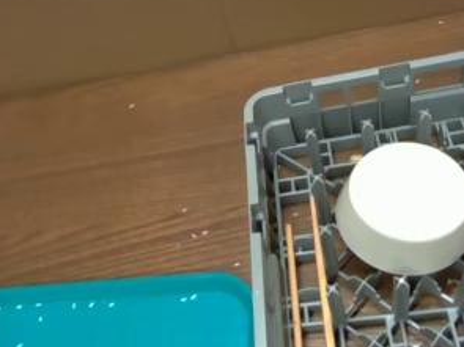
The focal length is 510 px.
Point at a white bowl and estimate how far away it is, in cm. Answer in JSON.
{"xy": [403, 208], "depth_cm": 41.1}
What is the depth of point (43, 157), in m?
0.699
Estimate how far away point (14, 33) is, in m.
0.697
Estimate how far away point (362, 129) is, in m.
0.521
